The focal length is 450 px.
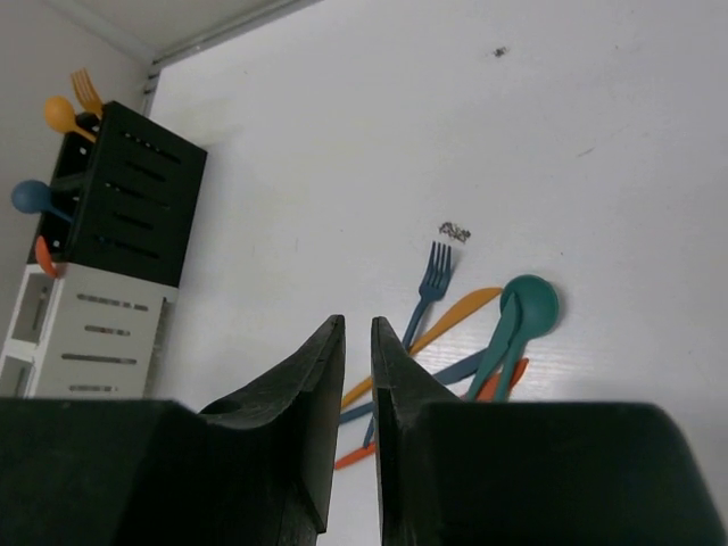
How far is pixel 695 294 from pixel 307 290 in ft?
1.032

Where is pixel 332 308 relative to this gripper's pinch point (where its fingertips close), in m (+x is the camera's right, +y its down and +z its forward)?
(-0.033, 0.018, 0.272)

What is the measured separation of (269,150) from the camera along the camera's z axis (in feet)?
1.737

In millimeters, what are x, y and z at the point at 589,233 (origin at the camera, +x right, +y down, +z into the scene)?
(153, -26, 316)

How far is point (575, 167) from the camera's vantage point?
1.092ft

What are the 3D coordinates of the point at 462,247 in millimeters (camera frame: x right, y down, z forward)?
(72, -18, 366)

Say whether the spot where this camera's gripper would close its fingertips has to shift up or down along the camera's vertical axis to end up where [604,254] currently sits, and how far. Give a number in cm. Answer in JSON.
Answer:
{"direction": "up", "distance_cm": 3.0}

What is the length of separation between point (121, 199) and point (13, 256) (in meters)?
0.295

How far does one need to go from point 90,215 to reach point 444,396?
50.4 centimetres

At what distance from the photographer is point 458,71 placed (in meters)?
0.411

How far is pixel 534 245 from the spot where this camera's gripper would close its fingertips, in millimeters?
228

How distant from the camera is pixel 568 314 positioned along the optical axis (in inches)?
12.23

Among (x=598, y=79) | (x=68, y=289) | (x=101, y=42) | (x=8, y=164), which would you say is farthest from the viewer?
(x=101, y=42)

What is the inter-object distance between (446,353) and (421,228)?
111 mm

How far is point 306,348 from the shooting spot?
0.368 ft

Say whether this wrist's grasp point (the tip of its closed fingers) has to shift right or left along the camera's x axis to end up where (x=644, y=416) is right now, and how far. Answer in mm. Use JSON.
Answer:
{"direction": "right", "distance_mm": 26}

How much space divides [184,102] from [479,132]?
0.487m

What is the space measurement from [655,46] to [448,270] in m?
0.223

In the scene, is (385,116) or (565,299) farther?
(385,116)

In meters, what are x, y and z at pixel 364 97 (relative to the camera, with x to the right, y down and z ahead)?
(-0.010, -0.181, 0.468)

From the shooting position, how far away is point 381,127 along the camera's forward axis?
0.445 m

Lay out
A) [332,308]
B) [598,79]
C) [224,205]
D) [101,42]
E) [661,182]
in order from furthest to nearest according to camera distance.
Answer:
[101,42]
[224,205]
[332,308]
[598,79]
[661,182]

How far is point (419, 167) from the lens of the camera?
40.8 centimetres

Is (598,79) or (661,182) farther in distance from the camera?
(598,79)

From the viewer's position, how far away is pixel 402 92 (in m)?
0.442

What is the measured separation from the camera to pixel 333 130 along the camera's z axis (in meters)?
0.480

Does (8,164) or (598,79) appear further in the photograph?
(8,164)
